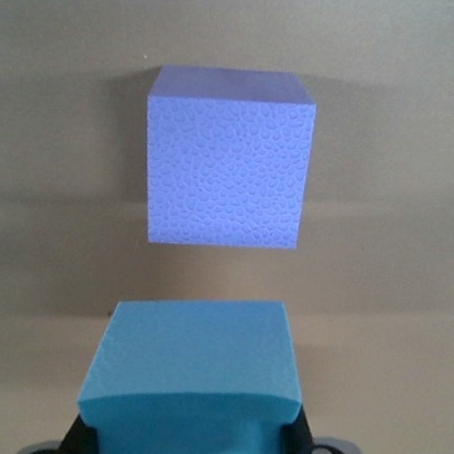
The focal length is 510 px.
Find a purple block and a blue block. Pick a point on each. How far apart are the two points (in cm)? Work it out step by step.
Purple block: at (228, 160), depth ≈ 18.5 cm
Blue block: at (193, 364), depth ≈ 14.5 cm
Gap across the image ≈ 6.5 cm
Depth gap = 18.5 - 14.5 = 4.0 cm
Straight-line distance = √(gap across the image² + depth gap²) = √(6.5² + 4.0²) = 7.6 cm
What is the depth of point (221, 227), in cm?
19.8
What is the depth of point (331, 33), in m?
0.219
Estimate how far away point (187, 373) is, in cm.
14.0
